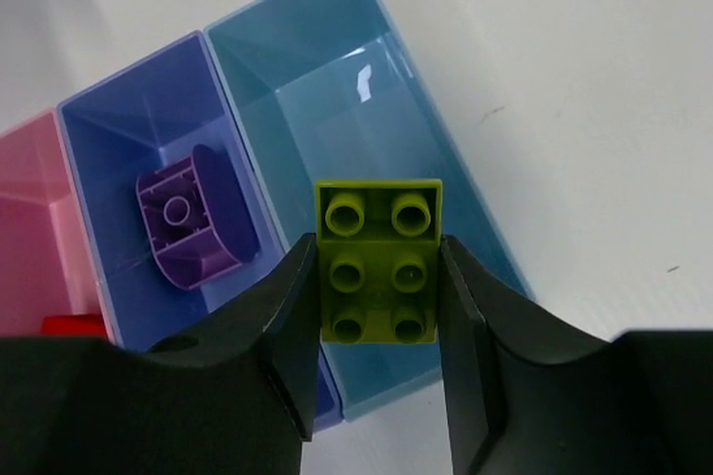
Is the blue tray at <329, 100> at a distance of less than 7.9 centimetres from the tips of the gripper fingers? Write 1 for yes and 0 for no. 0
